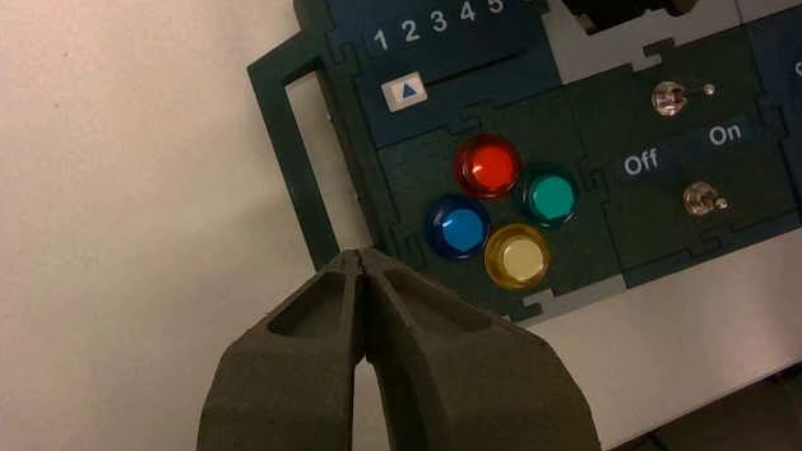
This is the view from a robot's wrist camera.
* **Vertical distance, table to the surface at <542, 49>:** 86 millimetres
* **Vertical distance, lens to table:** 357 millimetres
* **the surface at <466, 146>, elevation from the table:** 88 millimetres
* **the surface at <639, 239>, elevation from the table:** 86 millimetres
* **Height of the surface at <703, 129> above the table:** 85 millimetres
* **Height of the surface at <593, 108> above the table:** 86 millimetres
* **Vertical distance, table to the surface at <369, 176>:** 86 millimetres
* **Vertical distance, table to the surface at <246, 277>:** 0 millimetres
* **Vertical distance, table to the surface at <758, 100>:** 85 millimetres
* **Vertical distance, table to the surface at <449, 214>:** 93 millimetres
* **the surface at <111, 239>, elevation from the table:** 0 millimetres
